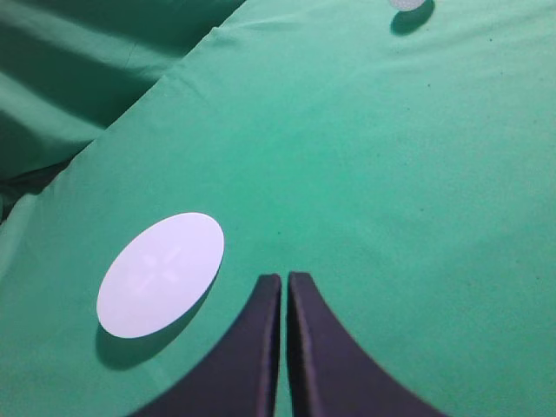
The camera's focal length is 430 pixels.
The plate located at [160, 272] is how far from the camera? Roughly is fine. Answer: 35 cm
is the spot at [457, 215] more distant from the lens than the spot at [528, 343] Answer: yes
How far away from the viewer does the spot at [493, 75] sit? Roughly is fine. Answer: 29 cm
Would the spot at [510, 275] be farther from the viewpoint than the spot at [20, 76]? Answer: no
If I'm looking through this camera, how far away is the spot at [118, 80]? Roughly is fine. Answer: 69 cm
